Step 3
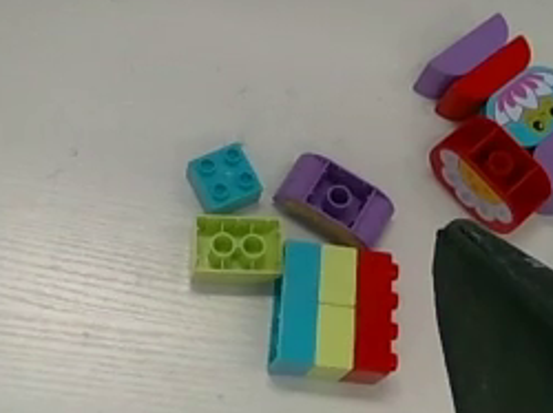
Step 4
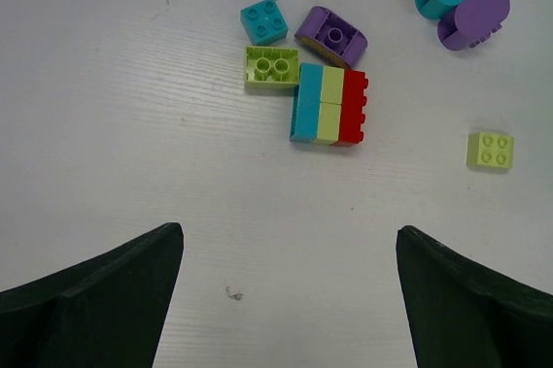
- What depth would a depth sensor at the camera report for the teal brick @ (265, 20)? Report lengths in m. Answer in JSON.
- {"result_m": 0.327}
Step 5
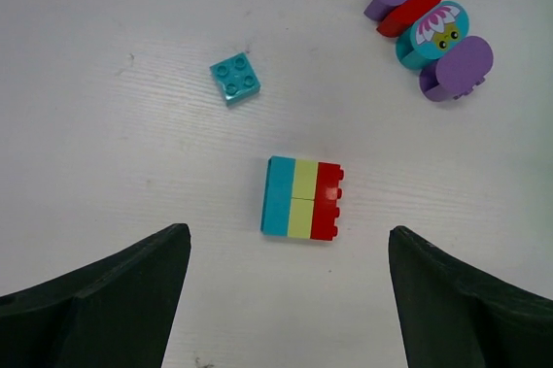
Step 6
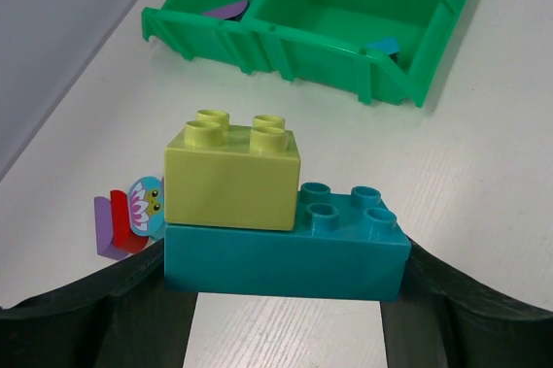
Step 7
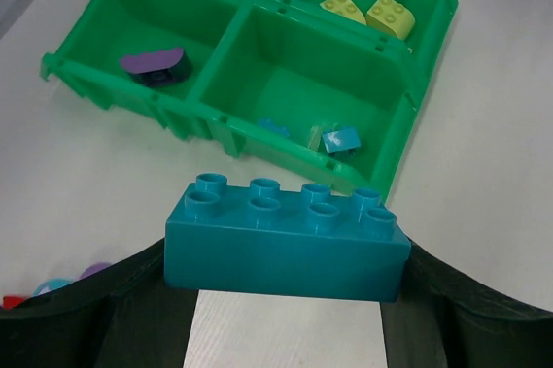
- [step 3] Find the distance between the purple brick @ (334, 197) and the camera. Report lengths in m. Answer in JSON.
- {"result_m": 0.485}
